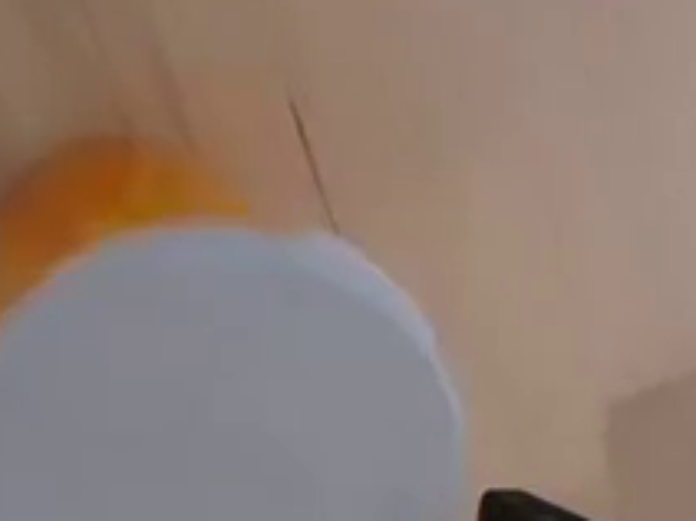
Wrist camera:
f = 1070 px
The z-distance from the camera to the spot at (219,364) is 86 millimeters.
Along the camera's viewing axis, the spot at (179,427) is 86 millimeters out.
In camera coordinates, the spot at (229,285) has a depth of 84 millimeters.
The spot at (229,285) and the spot at (450,272) are 85 millimeters apart.
The z-distance from the camera to the spot at (288,351) is 87 millimeters.
Comparing the spot at (450,272) and the spot at (397,456), the more distant object is the spot at (450,272).
